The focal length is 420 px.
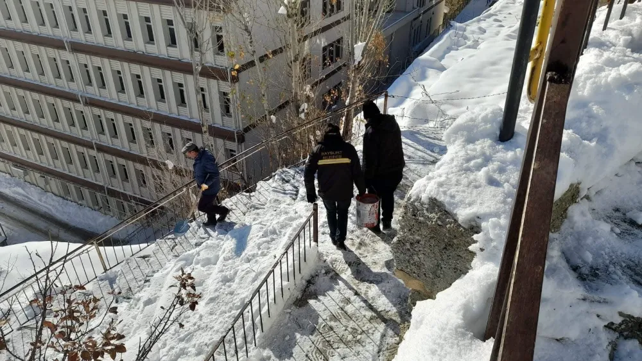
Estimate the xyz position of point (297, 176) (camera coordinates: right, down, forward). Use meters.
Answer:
(-0.52, -0.09, 9.43)

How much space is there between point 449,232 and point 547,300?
124 cm

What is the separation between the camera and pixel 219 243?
7.41 metres

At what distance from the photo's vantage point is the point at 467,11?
38688 mm

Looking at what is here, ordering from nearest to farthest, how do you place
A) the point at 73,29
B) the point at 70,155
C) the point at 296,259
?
the point at 296,259 → the point at 73,29 → the point at 70,155

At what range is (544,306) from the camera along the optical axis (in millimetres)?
3428

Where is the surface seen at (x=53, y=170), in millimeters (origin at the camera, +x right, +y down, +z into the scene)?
(-17536, -653, 27734)

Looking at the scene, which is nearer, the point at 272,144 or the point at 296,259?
the point at 296,259

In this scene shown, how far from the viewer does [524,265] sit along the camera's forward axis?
74.4 inches

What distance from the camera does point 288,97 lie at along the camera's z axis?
19.8 meters

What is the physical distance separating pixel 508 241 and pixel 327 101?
70.0ft

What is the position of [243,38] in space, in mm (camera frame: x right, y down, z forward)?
(-3244, -5936, 17734)

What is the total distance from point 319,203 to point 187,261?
2573 millimetres

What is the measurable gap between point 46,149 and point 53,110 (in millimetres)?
3024

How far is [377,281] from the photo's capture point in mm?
6043

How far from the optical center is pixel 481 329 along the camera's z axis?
376 centimetres

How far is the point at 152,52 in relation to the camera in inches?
806

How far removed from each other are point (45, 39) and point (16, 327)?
21.9m

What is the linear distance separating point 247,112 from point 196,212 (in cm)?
1015

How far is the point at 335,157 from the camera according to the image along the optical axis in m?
5.79

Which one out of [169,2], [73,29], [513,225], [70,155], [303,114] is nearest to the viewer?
[513,225]

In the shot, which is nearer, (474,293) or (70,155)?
(474,293)

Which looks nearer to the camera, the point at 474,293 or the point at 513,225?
the point at 513,225
